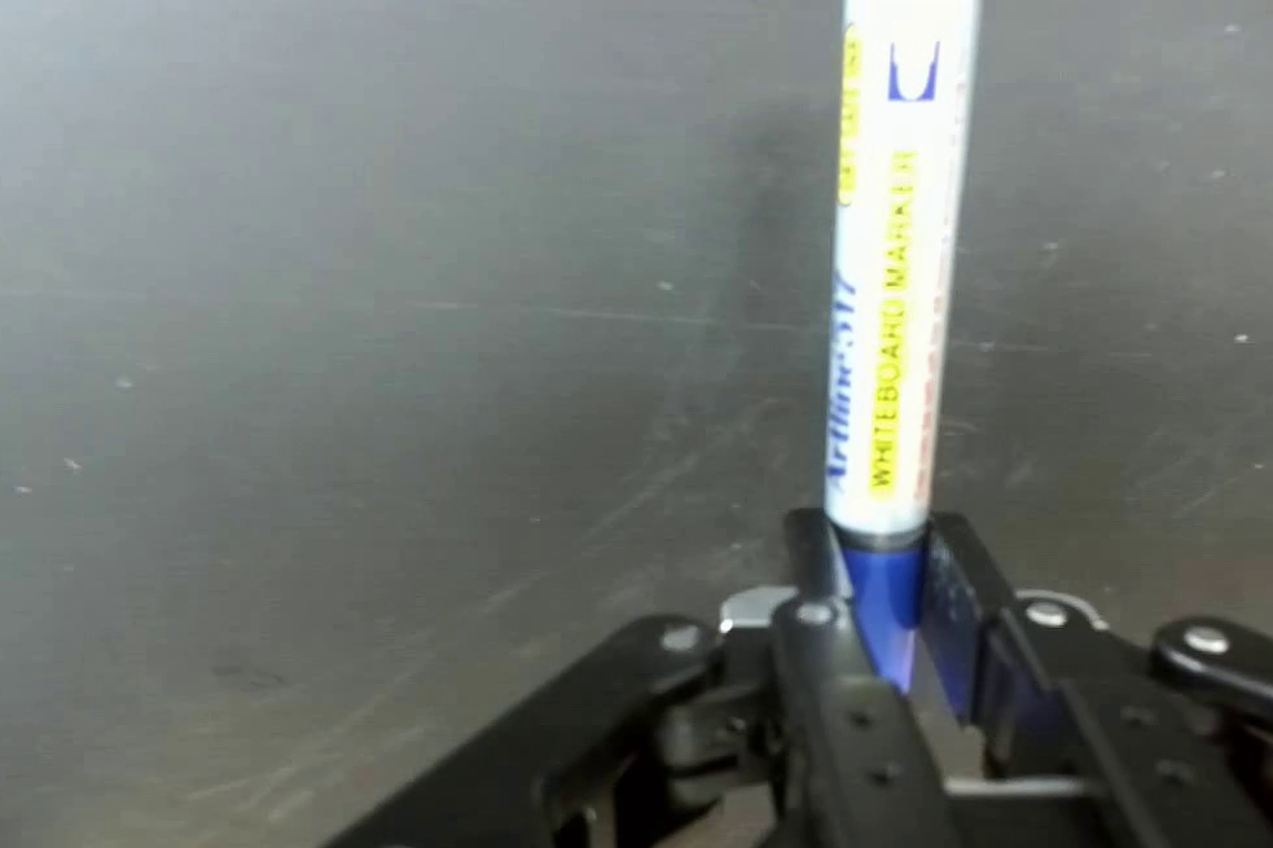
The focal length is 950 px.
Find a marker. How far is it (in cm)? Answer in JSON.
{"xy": [887, 198], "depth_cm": 13.9}
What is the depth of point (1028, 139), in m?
0.209
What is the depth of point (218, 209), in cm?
22.0
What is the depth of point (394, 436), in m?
0.245
